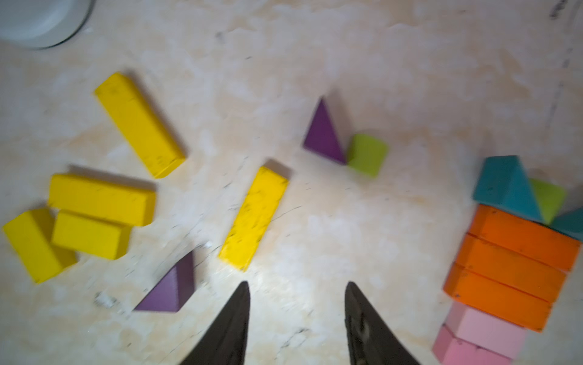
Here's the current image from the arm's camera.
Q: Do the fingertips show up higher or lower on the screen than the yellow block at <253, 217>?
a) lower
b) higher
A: a) lower
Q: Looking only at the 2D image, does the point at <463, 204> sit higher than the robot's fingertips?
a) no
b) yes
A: b) yes
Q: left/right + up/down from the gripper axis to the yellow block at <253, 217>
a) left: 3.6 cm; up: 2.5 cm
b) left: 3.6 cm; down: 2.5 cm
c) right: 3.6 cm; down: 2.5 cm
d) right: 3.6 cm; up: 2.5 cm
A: b) left: 3.6 cm; down: 2.5 cm
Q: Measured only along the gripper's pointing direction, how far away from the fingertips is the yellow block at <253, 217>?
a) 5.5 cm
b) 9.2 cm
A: b) 9.2 cm
